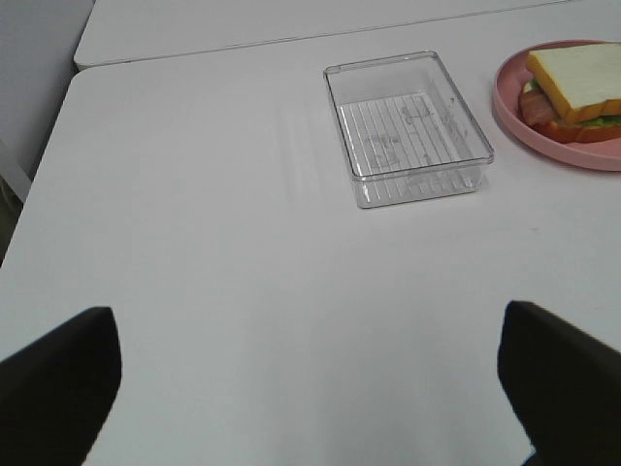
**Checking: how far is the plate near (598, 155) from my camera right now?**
46.3 centimeters.

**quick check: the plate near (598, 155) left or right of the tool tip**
Right.

